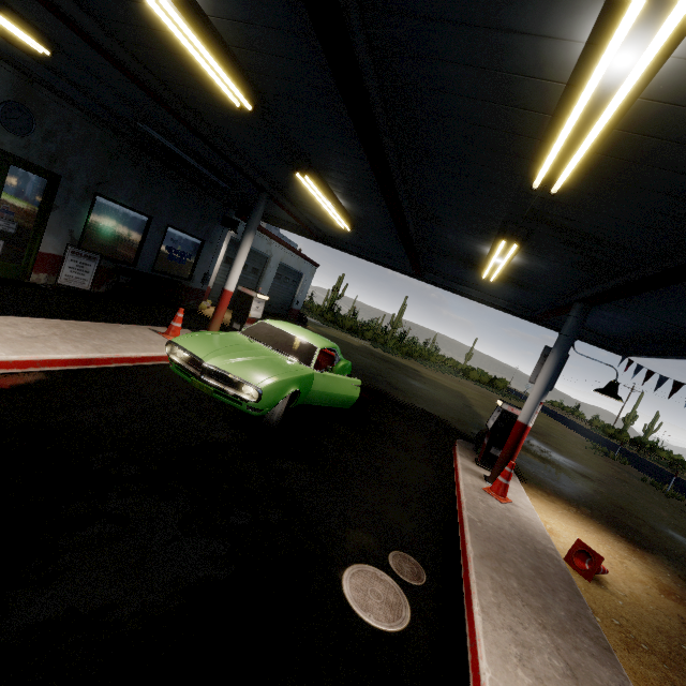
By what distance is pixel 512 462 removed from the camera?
20.5 ft

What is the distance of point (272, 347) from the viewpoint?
6652 millimetres

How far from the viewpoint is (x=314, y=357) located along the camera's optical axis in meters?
6.65

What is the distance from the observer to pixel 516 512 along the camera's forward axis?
19.4ft

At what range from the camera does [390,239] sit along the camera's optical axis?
8641 millimetres

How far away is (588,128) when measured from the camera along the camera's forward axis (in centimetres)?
246

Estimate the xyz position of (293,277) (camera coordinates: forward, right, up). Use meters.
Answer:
(21.64, -3.14, 4.16)

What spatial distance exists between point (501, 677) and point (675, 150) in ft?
13.6

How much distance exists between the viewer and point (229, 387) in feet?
16.3

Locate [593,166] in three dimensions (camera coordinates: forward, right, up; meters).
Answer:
(3.02, 2.20, 1.55)

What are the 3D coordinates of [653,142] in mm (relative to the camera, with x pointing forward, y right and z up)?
(2506, 2267, 1468)

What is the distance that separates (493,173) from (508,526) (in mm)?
4988

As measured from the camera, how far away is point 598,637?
356 cm

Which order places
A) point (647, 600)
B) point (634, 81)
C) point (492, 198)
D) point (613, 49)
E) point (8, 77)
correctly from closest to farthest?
point (613, 49)
point (634, 81)
point (492, 198)
point (647, 600)
point (8, 77)

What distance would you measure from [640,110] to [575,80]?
489mm

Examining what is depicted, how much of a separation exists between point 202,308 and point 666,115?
13.4 meters

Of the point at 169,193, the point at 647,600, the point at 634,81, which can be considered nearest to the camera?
the point at 634,81

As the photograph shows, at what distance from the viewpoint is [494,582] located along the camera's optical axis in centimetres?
374

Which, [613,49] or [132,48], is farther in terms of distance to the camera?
[132,48]

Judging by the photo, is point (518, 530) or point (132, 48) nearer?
point (132, 48)

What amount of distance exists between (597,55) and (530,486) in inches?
352

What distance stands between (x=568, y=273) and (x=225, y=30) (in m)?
5.88

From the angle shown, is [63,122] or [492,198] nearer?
[492,198]
